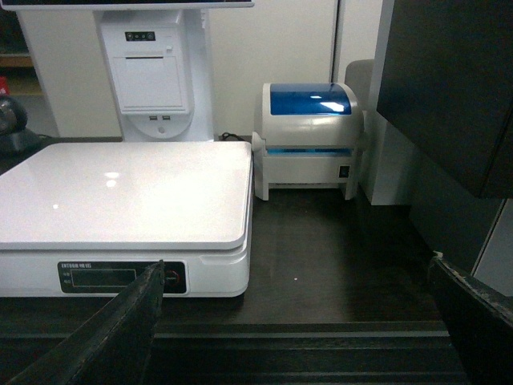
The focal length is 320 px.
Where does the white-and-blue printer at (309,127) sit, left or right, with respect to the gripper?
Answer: Right
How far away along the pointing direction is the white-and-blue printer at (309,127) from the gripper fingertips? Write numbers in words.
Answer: Four hundred thirteen millimetres
